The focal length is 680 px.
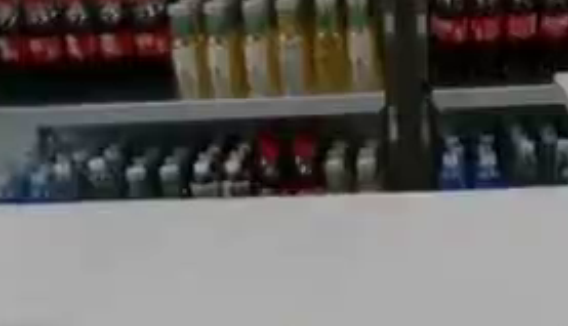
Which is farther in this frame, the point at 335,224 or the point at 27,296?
the point at 335,224

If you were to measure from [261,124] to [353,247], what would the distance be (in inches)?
43.73

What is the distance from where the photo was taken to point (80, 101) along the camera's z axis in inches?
59.32

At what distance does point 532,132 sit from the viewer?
1499 mm

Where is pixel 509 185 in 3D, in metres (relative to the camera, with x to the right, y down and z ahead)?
(0.490, 0.048, 1.424)

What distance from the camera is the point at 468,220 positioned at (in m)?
0.602

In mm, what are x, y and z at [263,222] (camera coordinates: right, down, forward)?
(-17, 56, 646)

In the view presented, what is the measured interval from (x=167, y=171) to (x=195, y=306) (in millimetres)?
1060

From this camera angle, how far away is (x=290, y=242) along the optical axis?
599mm

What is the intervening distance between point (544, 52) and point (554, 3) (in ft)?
0.330

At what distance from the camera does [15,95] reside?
1563mm

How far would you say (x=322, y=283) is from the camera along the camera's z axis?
1.709ft

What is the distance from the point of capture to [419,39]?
4.203 feet

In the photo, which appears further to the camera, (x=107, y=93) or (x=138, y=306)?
(x=107, y=93)

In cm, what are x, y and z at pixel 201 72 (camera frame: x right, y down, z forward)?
(-16.0, -18.3, 147.6)

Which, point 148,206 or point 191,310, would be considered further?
point 148,206

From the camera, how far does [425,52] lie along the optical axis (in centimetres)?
128.9

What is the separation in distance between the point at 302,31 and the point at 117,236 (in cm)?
87.1

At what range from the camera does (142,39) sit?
1.480 m

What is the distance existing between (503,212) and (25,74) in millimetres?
1215

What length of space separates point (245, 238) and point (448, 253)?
0.600 ft

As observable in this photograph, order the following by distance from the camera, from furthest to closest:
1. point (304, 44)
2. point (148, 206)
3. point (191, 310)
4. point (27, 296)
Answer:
1. point (304, 44)
2. point (148, 206)
3. point (27, 296)
4. point (191, 310)

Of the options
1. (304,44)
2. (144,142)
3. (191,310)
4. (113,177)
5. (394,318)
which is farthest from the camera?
(144,142)
